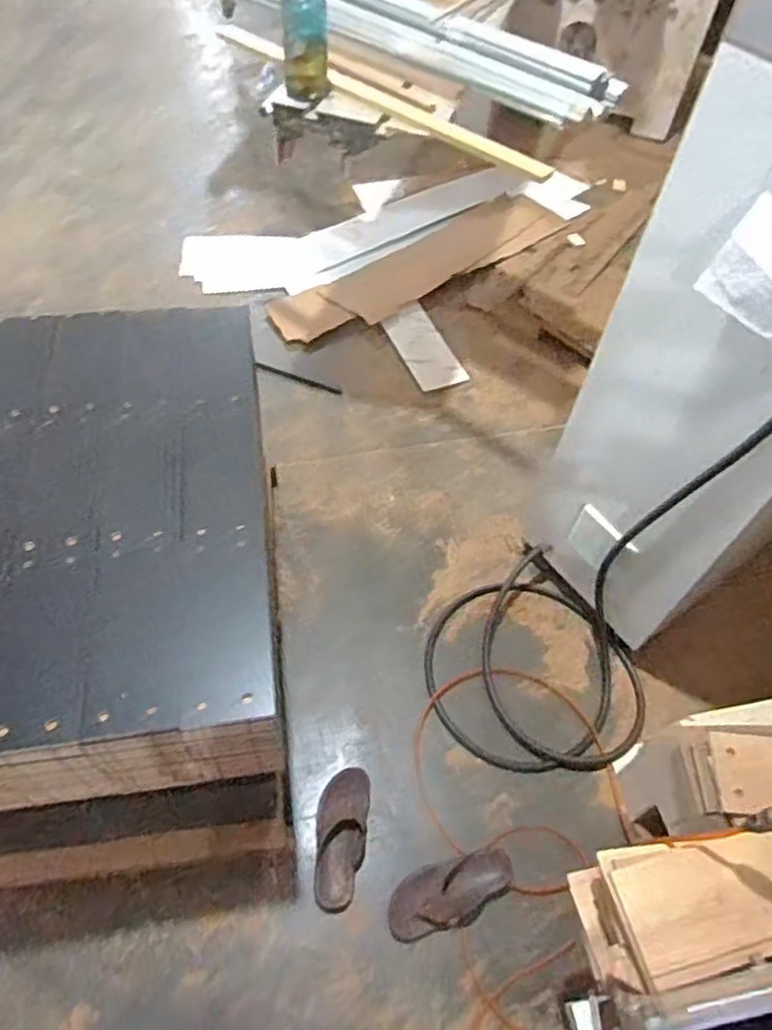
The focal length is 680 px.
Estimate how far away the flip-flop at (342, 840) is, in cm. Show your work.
Opposite edges: (347, 767), (332, 914)
Actual size ≈ 29.6 cm
Size in pixels = √((347 − 332)² + (914 − 767)²) = 148 px
Distance from the camera = focal length × actual size ÷ size in pixels = 680 × 29.6 ÷ 148 = 136.0 cm
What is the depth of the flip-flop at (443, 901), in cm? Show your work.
Opposite edges: (387, 916), (514, 877)
Actual size ≈ 25.9 cm
Size in pixels = √((514 − 387)² + (916 − 877)²) = 133 px
Distance from the camera = focal length × actual size ÷ size in pixels = 680 × 25.9 ÷ 133 = 132.4 cm
